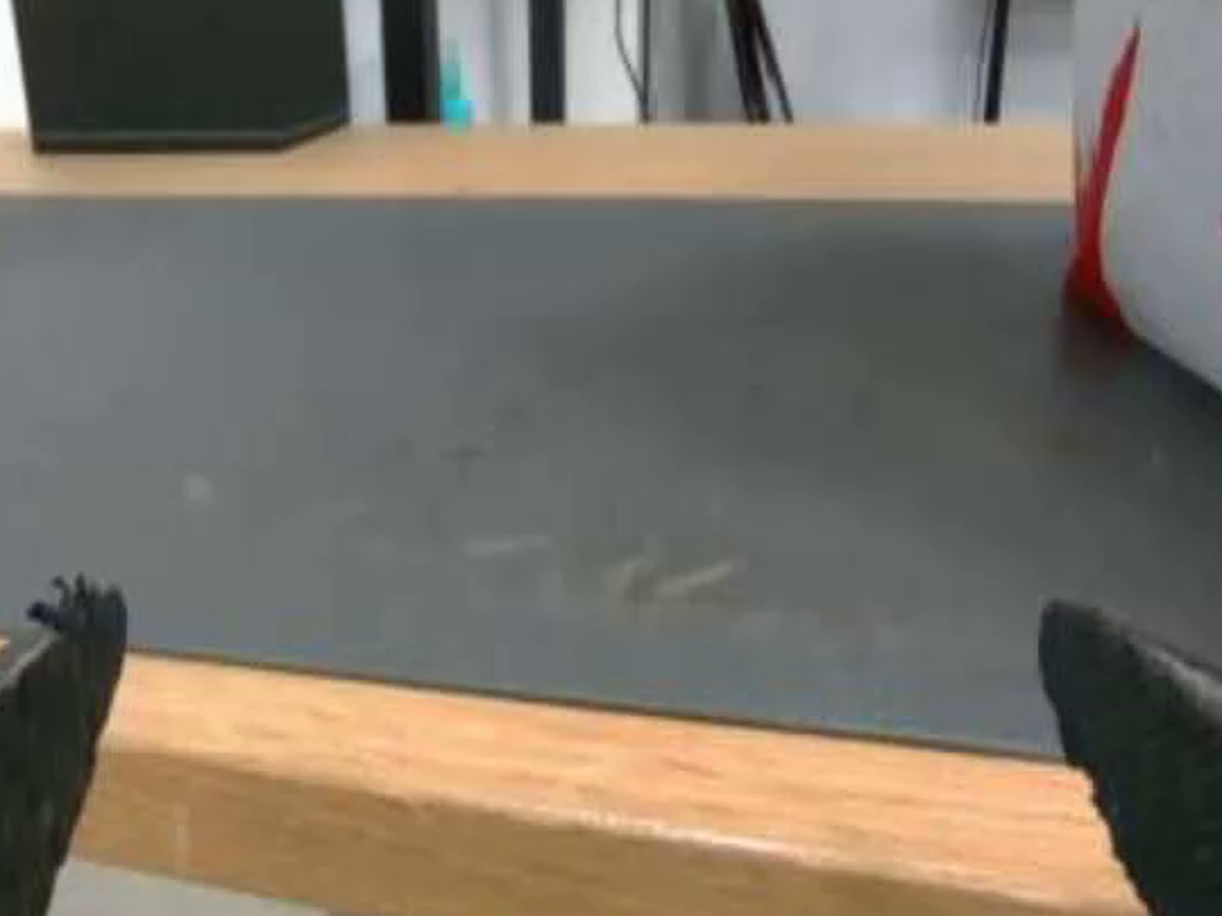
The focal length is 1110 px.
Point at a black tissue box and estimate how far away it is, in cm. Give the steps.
Location: (211, 51)
Opposite edges: (20, 61), (344, 44)
Size in pixels = √((344 − 20)² + (61 − 44)²) = 324 px
Actual size ≈ 22.7 cm
Distance = focal length × actual size ÷ size in pixels = 1110 × 22.7 ÷ 324 = 77.8 cm
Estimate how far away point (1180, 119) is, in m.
0.253
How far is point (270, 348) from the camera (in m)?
0.391
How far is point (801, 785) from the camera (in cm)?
18.4
